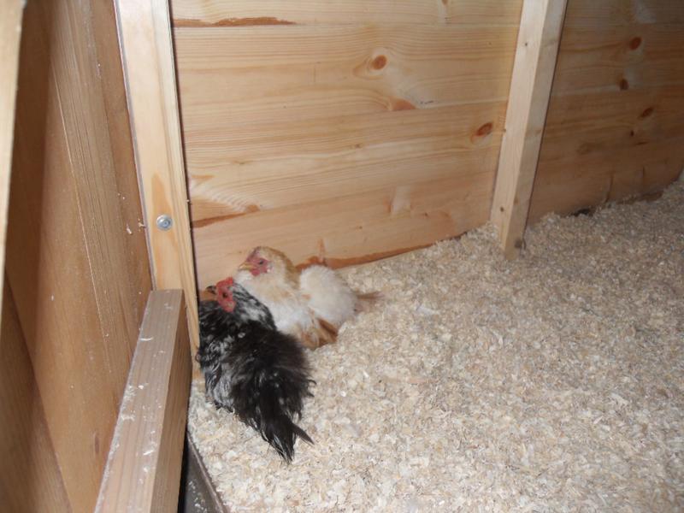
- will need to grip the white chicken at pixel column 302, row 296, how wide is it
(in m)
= 0.13
